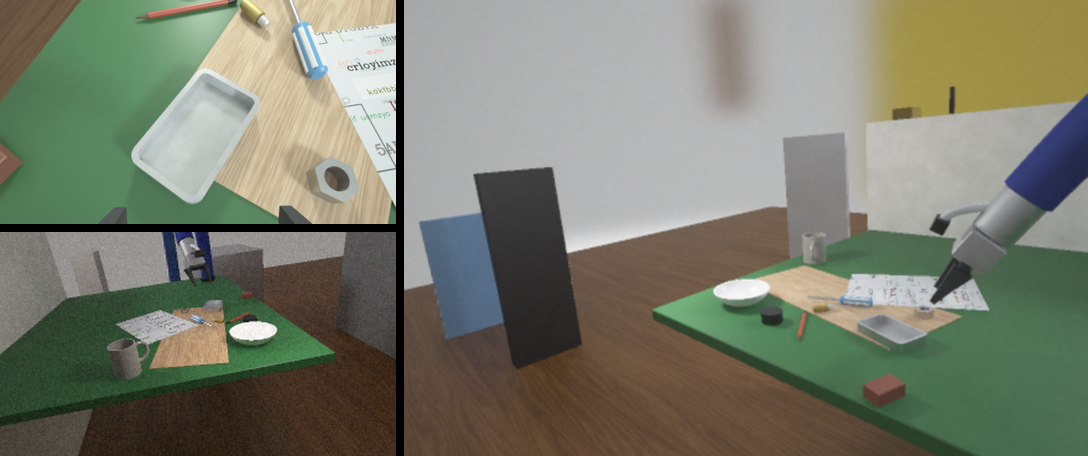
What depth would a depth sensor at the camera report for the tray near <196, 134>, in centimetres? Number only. 21.3
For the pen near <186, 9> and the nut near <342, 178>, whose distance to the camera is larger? pen
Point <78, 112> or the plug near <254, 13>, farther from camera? plug near <254, 13>
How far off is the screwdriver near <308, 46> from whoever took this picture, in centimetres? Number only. 24.1
